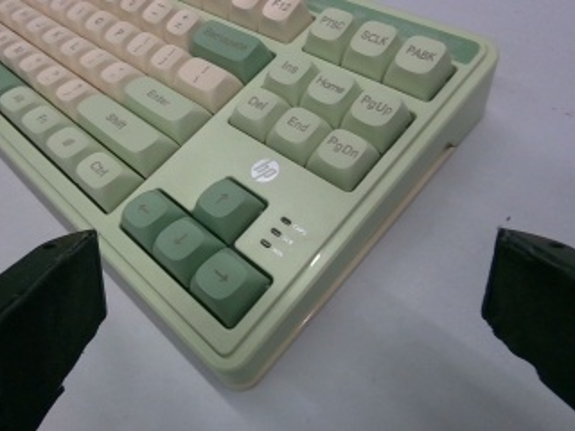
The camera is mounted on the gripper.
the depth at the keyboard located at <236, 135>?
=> 14.6 cm.
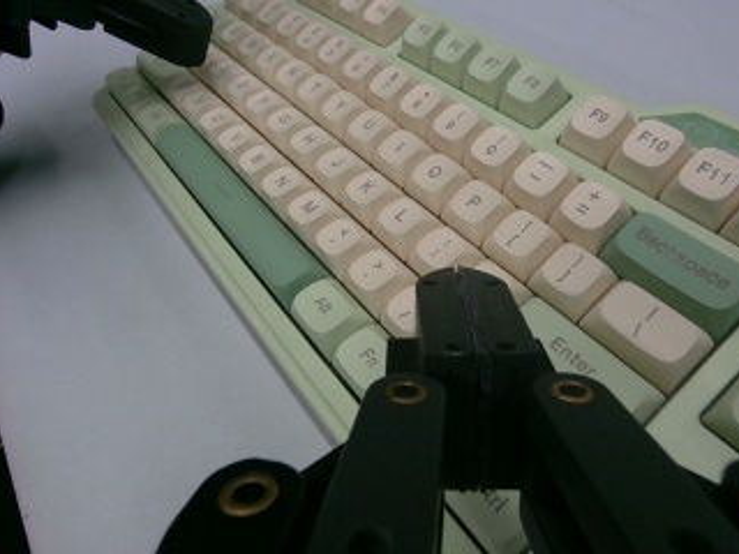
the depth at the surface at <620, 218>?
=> 13.5 cm.
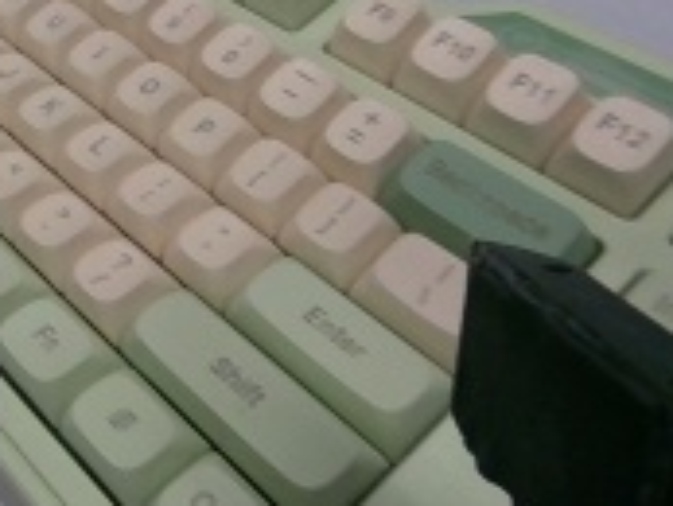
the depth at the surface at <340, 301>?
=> 15.7 cm.
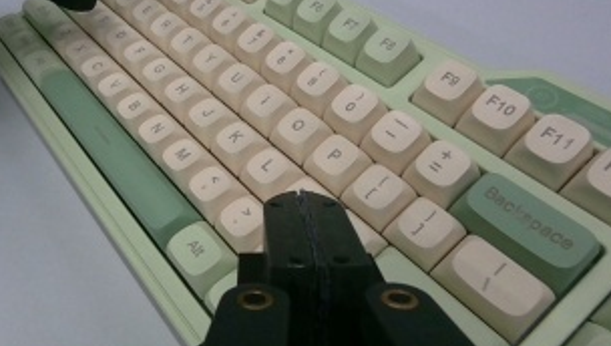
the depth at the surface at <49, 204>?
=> 19.1 cm.
